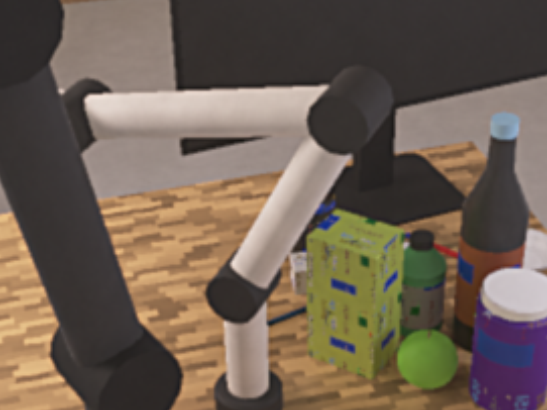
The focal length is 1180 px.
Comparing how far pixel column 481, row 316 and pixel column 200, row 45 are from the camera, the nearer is pixel column 481, row 316.
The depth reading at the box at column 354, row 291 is 4.4 feet.
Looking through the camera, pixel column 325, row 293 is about 4.5 feet away.
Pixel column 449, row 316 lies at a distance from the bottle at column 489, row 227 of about 0.7 feet.
